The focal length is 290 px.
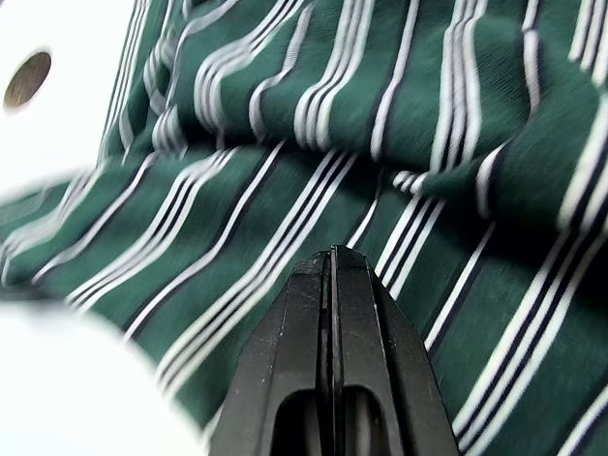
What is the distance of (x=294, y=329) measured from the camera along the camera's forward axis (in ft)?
0.201

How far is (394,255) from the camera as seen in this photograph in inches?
4.04

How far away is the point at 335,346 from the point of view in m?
0.059

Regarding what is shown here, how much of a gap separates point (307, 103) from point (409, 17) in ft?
0.164

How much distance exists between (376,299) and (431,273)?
0.040 meters

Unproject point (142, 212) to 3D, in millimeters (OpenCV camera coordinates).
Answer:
(-69, -6, 128)

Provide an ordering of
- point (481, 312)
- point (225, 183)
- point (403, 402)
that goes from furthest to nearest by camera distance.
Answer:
point (225, 183), point (481, 312), point (403, 402)

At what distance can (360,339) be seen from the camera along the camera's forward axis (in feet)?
0.190

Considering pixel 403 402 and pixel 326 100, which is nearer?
pixel 403 402

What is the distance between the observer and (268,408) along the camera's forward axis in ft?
0.164

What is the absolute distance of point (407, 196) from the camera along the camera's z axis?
0.337ft

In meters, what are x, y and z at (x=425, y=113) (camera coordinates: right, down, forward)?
(0.039, -0.037, 0.096)

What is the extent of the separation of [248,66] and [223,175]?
4.9cm

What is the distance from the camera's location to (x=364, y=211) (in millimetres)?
110

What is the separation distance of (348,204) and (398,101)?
0.039m

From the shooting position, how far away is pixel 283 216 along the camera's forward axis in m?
0.117

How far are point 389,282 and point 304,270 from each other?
1.46 inches

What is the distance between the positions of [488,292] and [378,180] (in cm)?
5.3

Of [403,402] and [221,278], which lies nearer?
[403,402]

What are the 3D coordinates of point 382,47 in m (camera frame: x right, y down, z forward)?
(0.030, -0.068, 0.115)

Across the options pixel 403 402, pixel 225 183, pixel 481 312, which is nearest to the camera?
pixel 403 402

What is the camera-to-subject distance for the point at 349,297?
67mm
